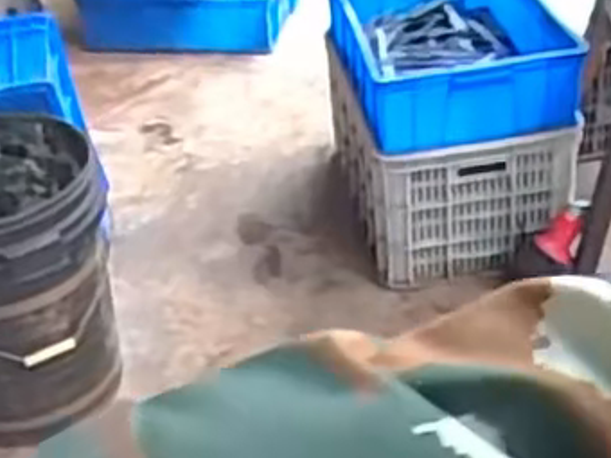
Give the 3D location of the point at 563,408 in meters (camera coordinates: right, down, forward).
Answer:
(0.066, 0.046, 0.294)

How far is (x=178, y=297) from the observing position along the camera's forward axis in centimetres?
219.8

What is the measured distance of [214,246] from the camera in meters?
2.320

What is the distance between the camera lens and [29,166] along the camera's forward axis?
78.60 inches

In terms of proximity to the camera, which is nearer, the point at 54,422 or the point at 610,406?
the point at 610,406

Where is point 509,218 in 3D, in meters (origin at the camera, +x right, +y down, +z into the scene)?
(0.374, -0.020, 2.116)

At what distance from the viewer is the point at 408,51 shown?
2.285m

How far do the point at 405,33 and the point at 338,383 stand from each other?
2079 mm

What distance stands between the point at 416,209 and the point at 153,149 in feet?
3.039

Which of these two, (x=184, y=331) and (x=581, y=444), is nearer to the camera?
(x=581, y=444)

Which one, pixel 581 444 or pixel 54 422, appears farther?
pixel 54 422

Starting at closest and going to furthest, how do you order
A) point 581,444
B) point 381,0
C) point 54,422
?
point 581,444, point 54,422, point 381,0

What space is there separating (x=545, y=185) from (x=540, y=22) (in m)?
0.490

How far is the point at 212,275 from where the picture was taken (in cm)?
224.4

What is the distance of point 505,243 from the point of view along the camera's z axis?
7.070 ft

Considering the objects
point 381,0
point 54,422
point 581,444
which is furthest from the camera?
point 381,0

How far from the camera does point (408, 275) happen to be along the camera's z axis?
85.19 inches

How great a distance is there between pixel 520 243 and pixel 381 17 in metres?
0.574

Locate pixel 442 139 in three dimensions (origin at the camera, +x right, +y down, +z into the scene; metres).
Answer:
(0.236, -0.154, 1.977)

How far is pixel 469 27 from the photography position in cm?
233.8

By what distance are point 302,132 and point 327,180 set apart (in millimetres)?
230

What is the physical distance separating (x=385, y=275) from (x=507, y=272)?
0.817ft

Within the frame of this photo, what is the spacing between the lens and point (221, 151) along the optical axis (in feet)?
8.885
